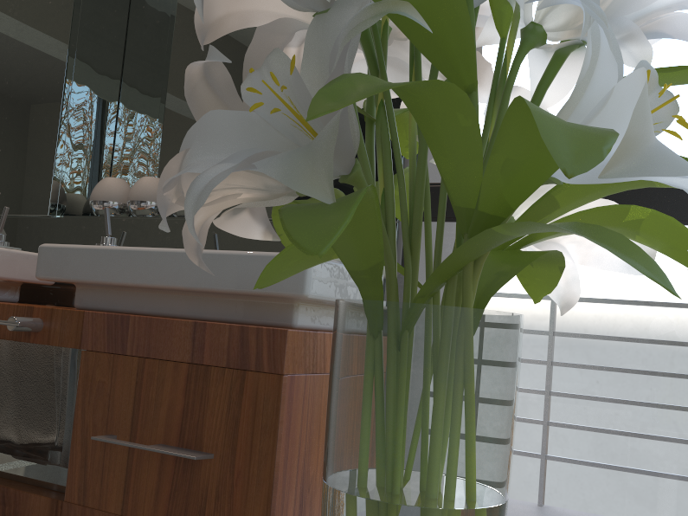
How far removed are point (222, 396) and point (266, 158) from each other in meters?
1.05

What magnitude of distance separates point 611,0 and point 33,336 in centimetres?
149

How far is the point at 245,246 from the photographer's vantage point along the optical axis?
6.69 feet

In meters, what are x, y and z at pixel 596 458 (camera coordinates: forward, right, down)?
(3.66, 1.21, 0.96)

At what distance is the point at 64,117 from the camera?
2.41 meters

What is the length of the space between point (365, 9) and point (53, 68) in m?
2.22

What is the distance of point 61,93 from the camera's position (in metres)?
2.41

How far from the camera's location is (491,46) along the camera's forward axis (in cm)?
415

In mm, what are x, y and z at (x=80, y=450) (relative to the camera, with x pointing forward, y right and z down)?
(1603, -550, 402)

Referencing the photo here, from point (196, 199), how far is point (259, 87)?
0.12 meters

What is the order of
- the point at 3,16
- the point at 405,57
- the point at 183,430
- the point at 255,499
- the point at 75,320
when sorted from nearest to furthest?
1. the point at 405,57
2. the point at 255,499
3. the point at 183,430
4. the point at 75,320
5. the point at 3,16

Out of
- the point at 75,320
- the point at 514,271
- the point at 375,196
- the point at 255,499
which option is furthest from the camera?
the point at 75,320

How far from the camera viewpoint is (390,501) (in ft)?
1.64

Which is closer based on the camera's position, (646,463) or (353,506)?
(353,506)

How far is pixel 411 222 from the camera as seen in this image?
0.58 metres

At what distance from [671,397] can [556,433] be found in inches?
22.2

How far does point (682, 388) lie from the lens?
146 inches

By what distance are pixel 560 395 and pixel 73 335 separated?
19.6 ft

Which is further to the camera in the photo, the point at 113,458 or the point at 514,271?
the point at 113,458

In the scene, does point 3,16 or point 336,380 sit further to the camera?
point 3,16

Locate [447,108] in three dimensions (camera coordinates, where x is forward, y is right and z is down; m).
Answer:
(0.45, 0.06, -0.09)

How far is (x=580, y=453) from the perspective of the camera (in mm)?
3721

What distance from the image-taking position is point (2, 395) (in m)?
1.80
